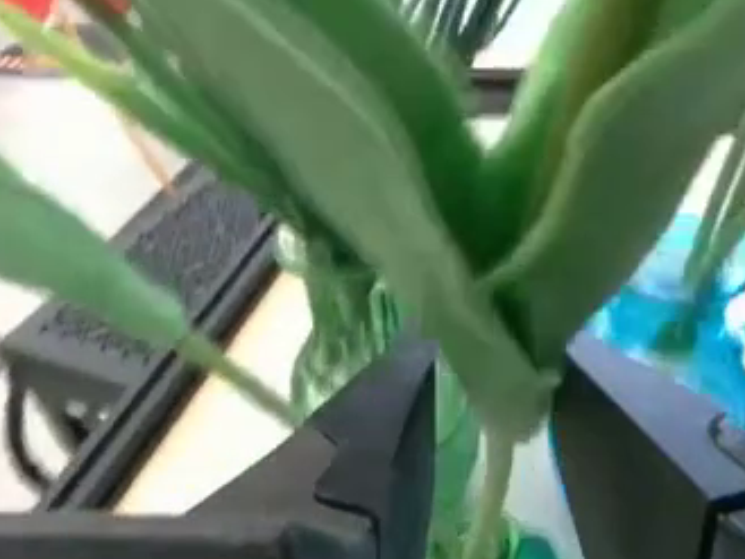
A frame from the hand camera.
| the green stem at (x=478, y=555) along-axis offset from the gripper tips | 66 mm. |
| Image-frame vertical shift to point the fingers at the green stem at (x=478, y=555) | Down. |
